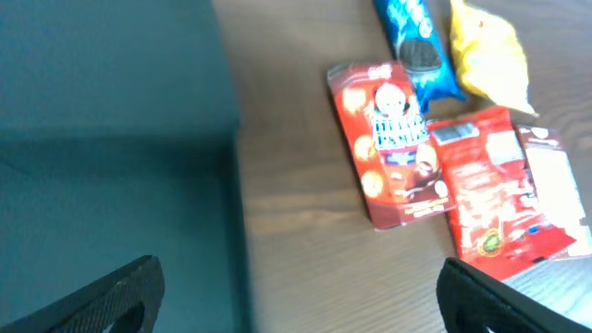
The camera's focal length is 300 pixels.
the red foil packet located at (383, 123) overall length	14.5 centimetres
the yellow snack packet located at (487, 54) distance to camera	33.8 centimetres
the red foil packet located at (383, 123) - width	7.2 centimetres
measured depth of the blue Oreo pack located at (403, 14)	31.4 centimetres
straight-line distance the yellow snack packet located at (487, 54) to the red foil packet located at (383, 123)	18.5 centimetres
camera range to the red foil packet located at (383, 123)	26.1 centimetres
